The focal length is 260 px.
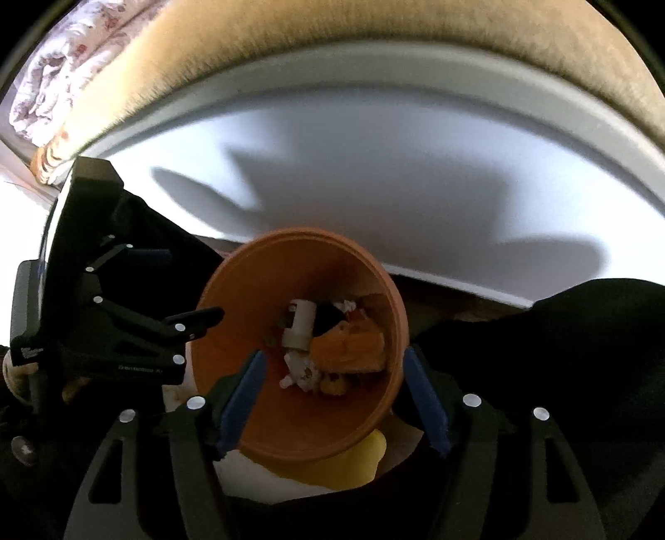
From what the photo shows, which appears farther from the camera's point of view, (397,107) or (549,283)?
(549,283)

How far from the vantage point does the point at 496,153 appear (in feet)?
0.390

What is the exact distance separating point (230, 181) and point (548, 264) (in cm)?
38.1

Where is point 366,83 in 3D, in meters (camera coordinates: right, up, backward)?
(0.016, 0.106, -0.100)

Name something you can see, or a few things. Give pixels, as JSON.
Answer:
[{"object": "round orange plastic bowl", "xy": [374, 283]}]

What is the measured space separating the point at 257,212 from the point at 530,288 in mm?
405

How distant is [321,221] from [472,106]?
0.779 feet

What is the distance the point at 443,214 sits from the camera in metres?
0.215

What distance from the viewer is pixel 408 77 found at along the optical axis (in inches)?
3.44

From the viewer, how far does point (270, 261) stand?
28.6cm

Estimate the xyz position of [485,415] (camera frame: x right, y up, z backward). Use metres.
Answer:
(0.047, -0.040, -0.063)

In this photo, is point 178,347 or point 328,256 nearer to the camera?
point 178,347

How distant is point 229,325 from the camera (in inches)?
11.87

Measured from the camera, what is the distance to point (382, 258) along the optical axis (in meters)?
0.371

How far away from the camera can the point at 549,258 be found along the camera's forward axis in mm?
197

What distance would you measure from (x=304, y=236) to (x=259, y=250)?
0.055 m

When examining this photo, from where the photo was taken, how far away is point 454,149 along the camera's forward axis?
134 millimetres

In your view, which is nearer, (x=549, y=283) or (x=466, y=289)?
(x=549, y=283)
